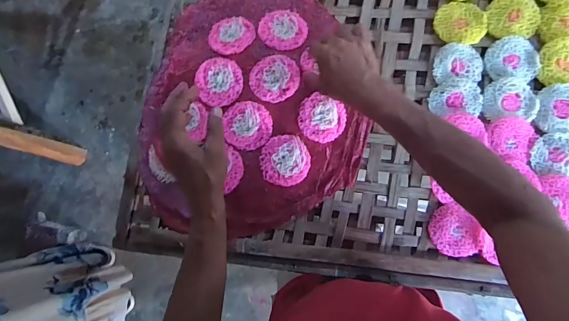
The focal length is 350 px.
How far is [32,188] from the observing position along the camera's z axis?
1.629 meters

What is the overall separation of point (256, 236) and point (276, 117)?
7.65 inches

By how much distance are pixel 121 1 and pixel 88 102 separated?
494 millimetres

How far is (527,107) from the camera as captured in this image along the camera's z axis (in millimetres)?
533

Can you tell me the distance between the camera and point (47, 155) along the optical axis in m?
1.410

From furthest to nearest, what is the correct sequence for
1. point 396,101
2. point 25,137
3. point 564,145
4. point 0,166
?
point 0,166
point 25,137
point 564,145
point 396,101

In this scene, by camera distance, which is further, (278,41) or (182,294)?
(278,41)

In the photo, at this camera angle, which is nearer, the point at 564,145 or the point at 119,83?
the point at 564,145

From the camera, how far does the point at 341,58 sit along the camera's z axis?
0.473 meters

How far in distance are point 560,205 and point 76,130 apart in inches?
70.86

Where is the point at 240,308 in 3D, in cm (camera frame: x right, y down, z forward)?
(-18.5, 61.6, 145.5)

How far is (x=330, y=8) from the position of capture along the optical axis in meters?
0.600

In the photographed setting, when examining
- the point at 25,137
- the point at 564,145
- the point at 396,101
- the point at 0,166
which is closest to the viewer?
the point at 396,101

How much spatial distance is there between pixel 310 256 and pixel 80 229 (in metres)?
1.368

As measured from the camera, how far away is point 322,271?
1.848 feet

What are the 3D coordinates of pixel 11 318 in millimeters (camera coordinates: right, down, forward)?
(-680, 393, 866)

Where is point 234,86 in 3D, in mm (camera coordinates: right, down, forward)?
(-81, -121, 569)

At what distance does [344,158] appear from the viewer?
553mm

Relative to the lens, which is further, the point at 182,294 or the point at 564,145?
the point at 564,145

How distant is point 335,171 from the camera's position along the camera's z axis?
55.0 centimetres

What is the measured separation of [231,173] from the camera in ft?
1.799

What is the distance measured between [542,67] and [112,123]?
1602 mm

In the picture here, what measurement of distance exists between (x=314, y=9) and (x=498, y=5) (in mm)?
293
